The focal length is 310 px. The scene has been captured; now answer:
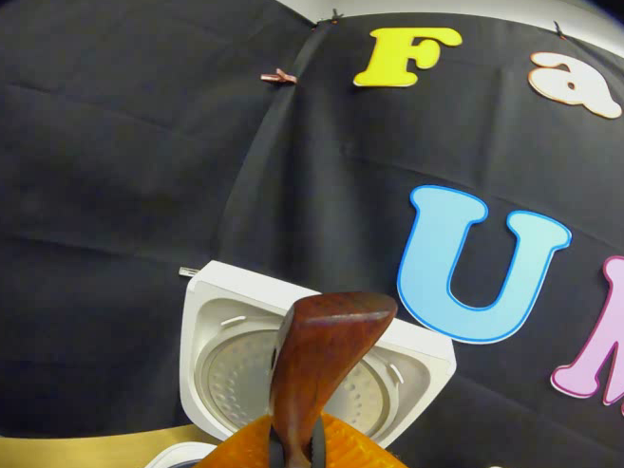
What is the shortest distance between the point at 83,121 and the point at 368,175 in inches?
29.29

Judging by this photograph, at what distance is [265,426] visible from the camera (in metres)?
0.104

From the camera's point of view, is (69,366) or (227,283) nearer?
(227,283)

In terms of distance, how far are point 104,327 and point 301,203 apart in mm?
738

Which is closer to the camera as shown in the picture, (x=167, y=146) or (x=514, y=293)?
(x=514, y=293)

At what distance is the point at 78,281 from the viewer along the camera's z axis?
69.4 centimetres

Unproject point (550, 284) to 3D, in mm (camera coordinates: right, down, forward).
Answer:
(465, 86, 450)

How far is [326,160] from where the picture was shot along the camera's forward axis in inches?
28.12

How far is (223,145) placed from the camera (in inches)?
33.47

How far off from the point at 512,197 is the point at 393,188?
0.262 m

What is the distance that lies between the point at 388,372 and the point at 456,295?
0.401m

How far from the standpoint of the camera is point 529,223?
19.65 inches

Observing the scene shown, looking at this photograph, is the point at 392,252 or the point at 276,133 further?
the point at 276,133

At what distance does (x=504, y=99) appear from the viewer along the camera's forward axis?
550mm

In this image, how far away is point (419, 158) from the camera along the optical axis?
62.8 cm

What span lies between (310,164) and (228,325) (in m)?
0.575

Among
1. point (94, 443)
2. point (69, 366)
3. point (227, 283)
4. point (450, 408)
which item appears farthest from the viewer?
point (69, 366)

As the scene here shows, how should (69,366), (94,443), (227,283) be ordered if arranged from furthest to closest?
(69,366), (94,443), (227,283)

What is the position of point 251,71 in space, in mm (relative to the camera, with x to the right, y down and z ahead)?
(-183, -612, 853)

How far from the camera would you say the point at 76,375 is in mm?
626

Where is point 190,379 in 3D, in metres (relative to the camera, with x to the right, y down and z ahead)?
(-0.121, 0.162, 0.255)

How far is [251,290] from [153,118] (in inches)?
31.12

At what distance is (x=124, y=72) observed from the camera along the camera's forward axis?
61.6cm
